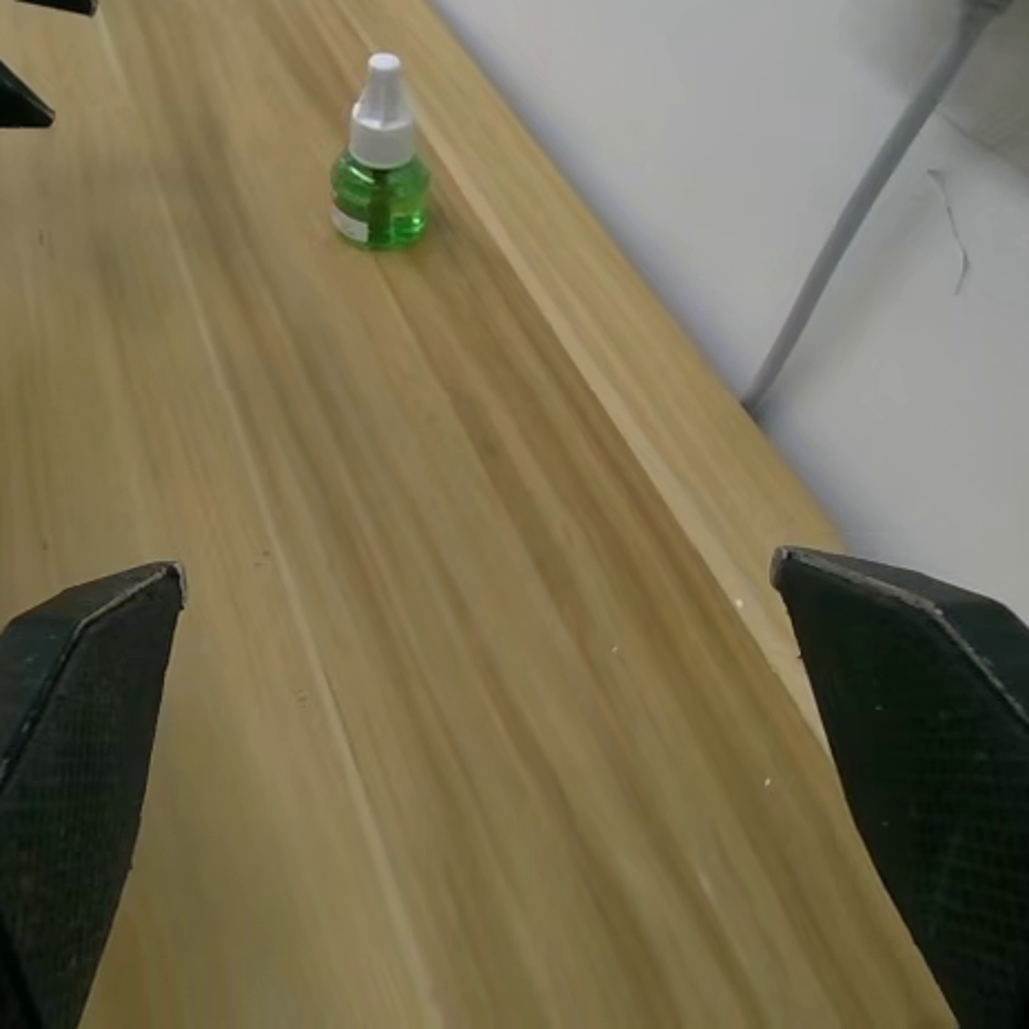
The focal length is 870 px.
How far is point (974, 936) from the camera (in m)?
0.07
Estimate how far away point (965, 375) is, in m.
0.25
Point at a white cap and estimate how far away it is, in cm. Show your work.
Pixel: (382, 125)
Endpoints: (382, 54), (382, 167)
Size in pixels = 167 - 54 = 113 px
Actual size ~ 4.3 cm
Depth = focal length * actual size / size in pixels = 870 * 4.3 / 113 = 33.1 cm
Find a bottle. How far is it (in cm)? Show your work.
Pixel: (378, 176)
Endpoints: (380, 54), (380, 247)
Size in pixels = 247 - 54 = 193 px
Actual size ~ 7.7 cm
Depth = focal length * actual size / size in pixels = 870 * 7.7 / 193 = 34.7 cm
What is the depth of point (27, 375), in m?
0.33
